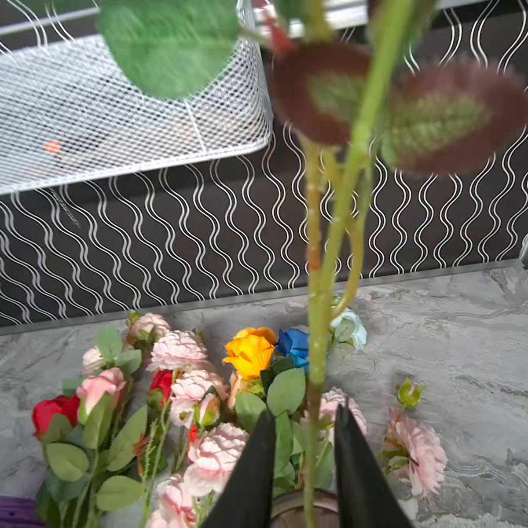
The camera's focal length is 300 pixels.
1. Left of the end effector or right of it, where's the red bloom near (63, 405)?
Left
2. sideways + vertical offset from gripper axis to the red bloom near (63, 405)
303 millimeters to the left and 241 millimeters down
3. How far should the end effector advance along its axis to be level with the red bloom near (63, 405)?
196 millimeters
